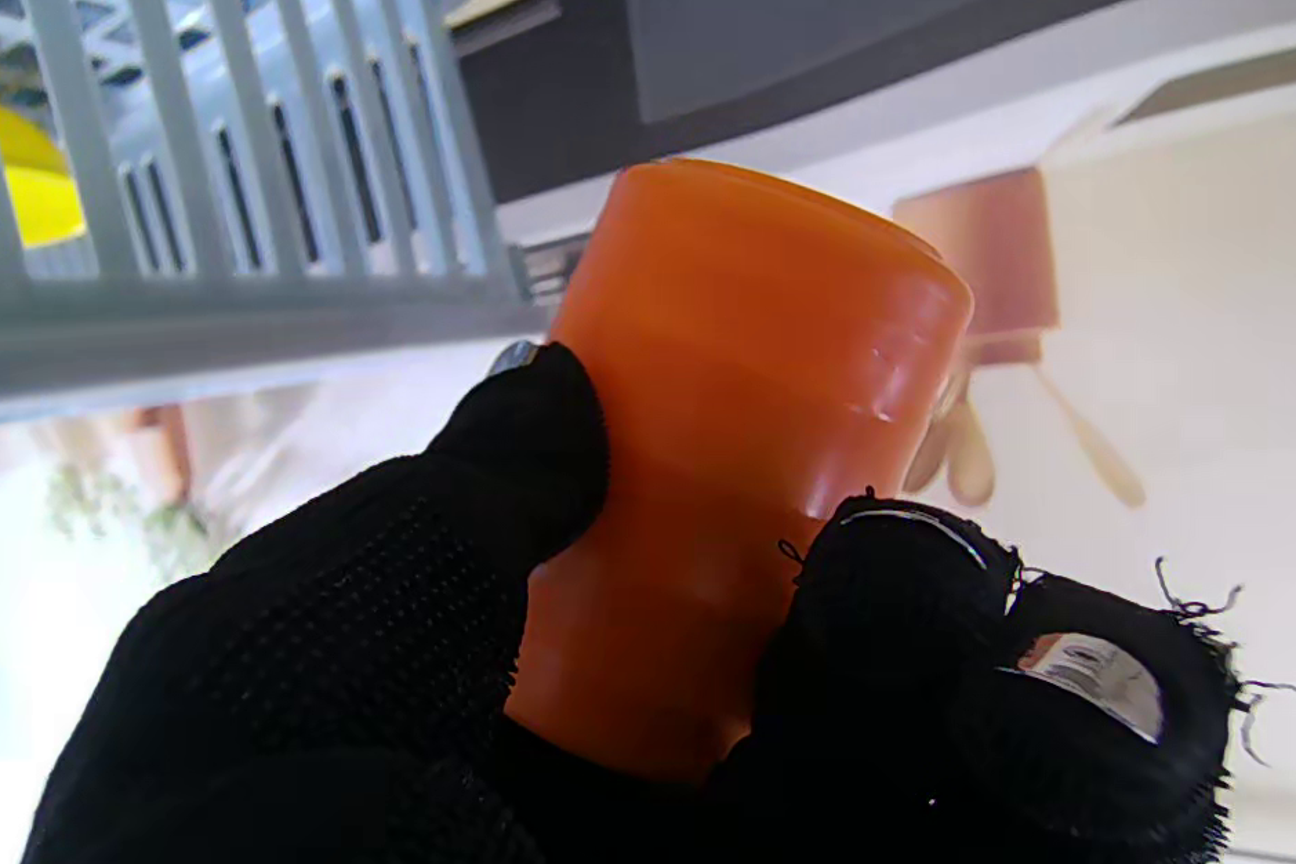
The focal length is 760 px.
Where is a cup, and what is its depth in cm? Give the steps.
Location: (745, 421)
Opposite edges: (576, 751), (819, 192)
Apparent size = sqrt((819 - 576)^2 + (751 - 192)^2) = 610 px
True size ≈ 8.9 cm
Depth = focal length * true size / apparent size = 760 * 8.9 / 610 = 11.1 cm
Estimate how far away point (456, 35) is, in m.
0.50
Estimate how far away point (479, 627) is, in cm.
8.0
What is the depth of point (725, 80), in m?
0.42
